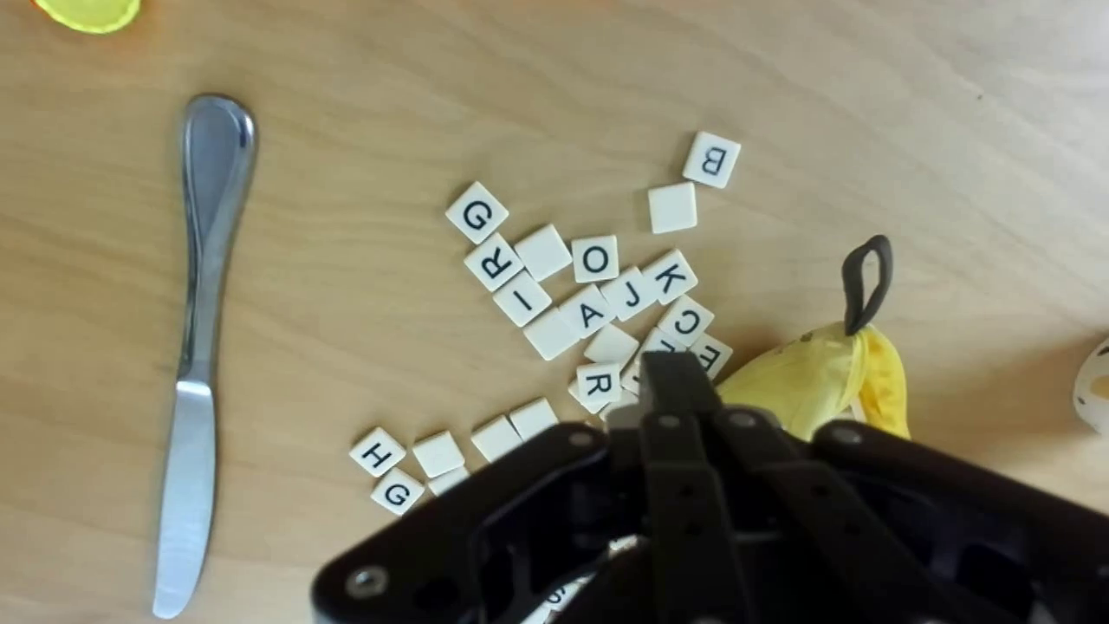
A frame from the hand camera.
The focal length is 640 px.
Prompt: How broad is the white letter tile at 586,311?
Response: Something like 2.0 centimeters.

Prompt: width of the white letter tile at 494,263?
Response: It's about 1.8 centimeters across.

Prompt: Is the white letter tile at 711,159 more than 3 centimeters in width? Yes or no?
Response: No

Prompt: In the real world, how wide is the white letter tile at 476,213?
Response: Just about 1.9 centimeters.

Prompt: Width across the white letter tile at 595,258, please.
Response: Best guess: 1.8 centimeters.

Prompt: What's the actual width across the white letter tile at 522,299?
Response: 1.9 centimeters, roughly.

